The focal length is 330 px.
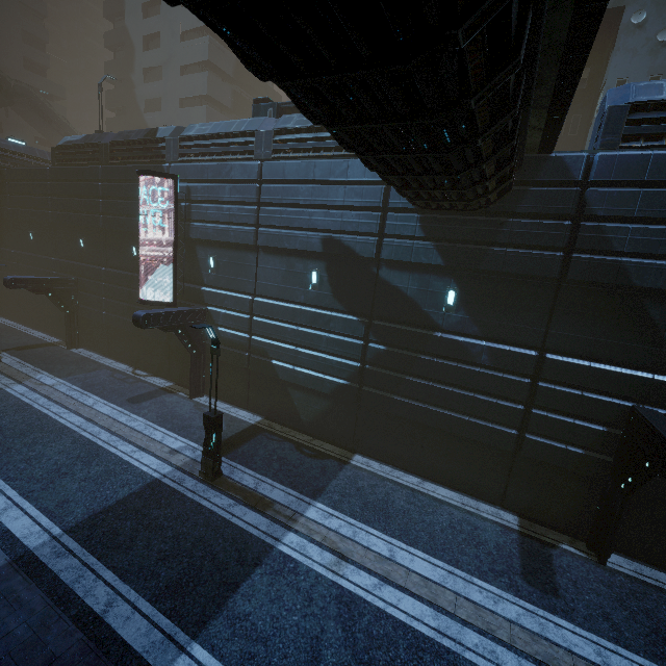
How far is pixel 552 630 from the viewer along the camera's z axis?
805cm

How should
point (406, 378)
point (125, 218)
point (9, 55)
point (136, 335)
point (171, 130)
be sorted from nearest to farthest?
1. point (406, 378)
2. point (171, 130)
3. point (125, 218)
4. point (136, 335)
5. point (9, 55)

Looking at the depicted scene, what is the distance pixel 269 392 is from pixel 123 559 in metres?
8.69

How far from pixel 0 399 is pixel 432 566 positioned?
64.3ft

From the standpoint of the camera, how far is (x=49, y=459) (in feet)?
39.0

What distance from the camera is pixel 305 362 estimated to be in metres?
15.0

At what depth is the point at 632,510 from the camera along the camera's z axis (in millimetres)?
10398

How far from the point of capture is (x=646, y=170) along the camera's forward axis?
9.05 metres

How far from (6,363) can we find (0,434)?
932 centimetres

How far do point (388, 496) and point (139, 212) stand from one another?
19.2 metres

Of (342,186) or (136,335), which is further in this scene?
(136,335)

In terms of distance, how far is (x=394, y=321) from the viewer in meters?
13.3

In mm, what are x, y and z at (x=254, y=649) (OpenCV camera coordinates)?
(-1635, 6594, 6930)

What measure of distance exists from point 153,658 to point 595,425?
507 inches

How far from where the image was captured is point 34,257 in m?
24.6

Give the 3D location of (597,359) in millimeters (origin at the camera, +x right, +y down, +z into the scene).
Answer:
(8307, 832, 10445)

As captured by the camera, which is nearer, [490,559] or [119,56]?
[490,559]

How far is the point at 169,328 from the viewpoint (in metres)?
15.7

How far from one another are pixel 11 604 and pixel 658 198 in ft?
60.8

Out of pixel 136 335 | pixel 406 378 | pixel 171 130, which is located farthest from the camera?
pixel 136 335

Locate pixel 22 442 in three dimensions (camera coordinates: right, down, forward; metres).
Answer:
(-11.75, 4.15, 12.60)

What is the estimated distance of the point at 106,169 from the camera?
19.5m

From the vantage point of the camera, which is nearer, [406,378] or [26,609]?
[26,609]
